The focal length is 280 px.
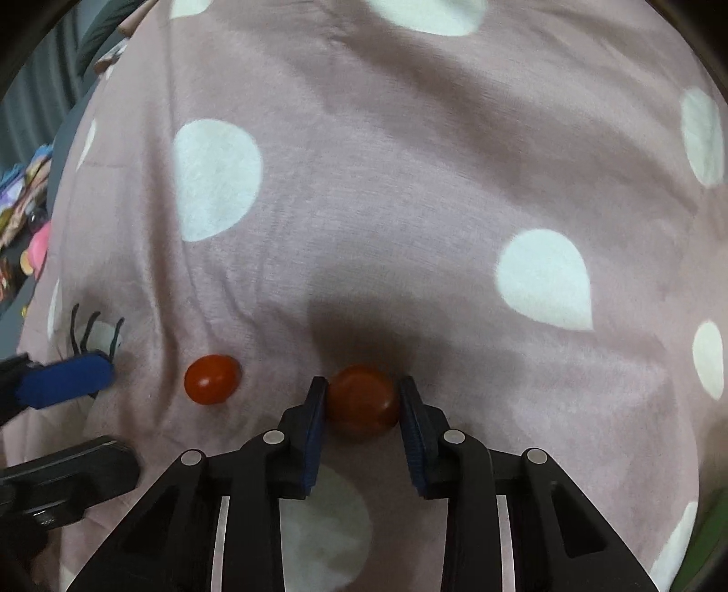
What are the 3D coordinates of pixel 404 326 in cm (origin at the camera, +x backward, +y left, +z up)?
(-11.8, -1.8, -0.6)

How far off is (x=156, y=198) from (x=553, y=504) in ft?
0.736

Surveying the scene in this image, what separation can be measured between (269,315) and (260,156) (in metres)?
0.086

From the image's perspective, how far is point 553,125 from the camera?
90 mm

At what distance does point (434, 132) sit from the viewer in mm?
119

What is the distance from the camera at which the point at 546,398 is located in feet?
0.317

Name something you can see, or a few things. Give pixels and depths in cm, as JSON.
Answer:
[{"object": "pink spotted blanket", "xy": [408, 192], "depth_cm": 13.3}]

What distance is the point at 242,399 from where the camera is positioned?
0.433 feet

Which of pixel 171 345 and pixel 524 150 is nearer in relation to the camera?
pixel 524 150

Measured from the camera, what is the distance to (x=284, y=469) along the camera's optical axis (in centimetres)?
6.9

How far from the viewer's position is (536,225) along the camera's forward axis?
0.430 ft

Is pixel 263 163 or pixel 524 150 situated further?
pixel 263 163

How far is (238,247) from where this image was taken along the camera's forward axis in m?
0.128

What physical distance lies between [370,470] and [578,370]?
0.102 meters

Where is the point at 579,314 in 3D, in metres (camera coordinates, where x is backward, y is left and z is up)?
(-0.123, -0.122, -0.001)

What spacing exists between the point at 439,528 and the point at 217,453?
0.357 feet

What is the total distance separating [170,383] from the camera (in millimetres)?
128
